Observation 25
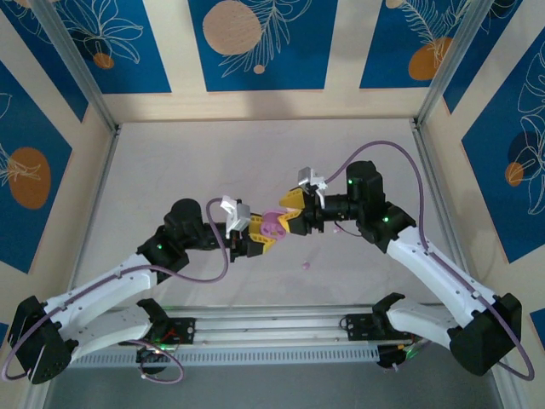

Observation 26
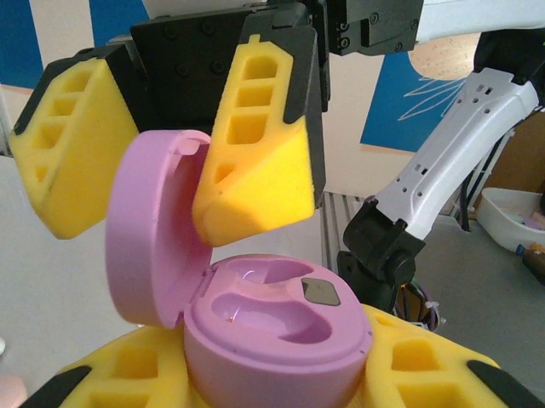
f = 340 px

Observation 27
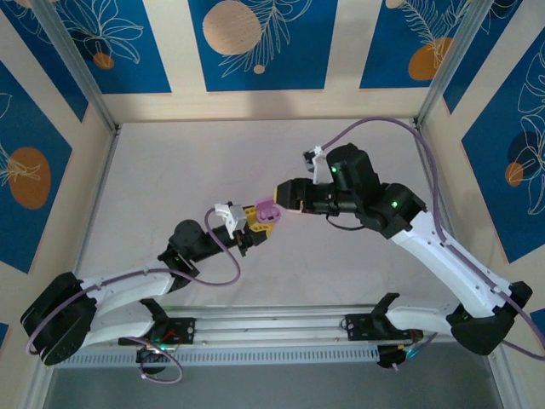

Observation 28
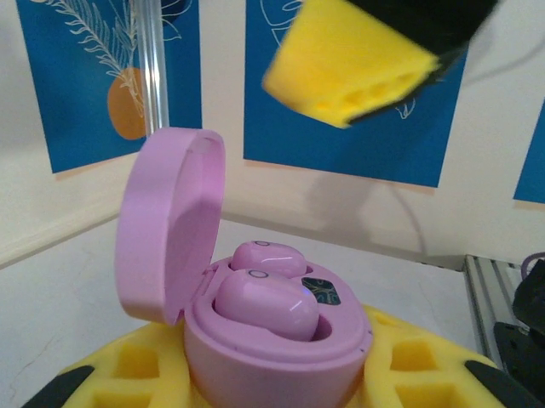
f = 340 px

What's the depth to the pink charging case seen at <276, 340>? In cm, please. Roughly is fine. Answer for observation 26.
6 centimetres
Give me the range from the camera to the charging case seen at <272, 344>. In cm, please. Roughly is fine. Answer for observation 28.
5 centimetres
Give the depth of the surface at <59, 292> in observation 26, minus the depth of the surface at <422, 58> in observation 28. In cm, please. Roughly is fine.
30 centimetres
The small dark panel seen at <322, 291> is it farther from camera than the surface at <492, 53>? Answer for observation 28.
no
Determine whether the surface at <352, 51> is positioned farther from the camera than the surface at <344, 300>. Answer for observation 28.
yes
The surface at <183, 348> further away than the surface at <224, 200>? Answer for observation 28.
no
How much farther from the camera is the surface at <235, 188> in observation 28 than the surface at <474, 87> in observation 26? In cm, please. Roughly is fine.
46 centimetres
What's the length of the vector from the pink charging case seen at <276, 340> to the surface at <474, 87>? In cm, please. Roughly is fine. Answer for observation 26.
41 centimetres
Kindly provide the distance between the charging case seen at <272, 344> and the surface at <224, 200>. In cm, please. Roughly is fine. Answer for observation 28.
80 centimetres
